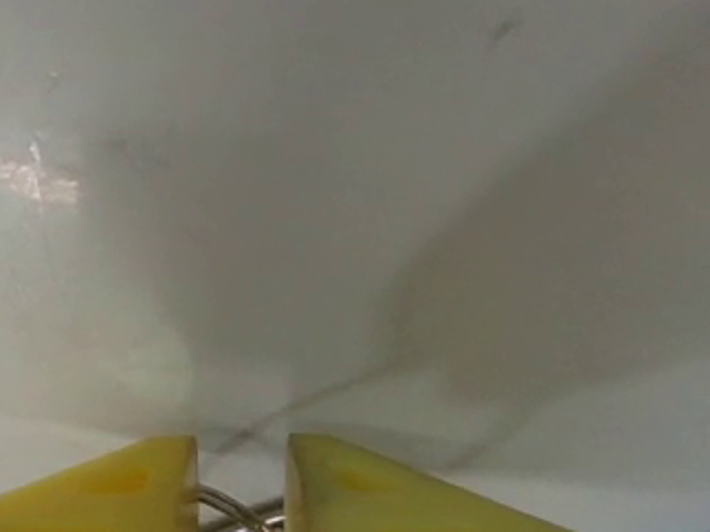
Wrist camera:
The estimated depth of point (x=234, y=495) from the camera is 10.4 centimetres.
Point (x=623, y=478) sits 10.2 centimetres from the camera.
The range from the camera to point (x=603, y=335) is 9.2 centimetres.
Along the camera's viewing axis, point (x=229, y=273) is 8.8 centimetres out.
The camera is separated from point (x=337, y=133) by 8.0 centimetres.
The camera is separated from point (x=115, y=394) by 9.6 centimetres.
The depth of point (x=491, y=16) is 7.5 centimetres.
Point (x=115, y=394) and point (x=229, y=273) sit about 2.1 centimetres from each other.
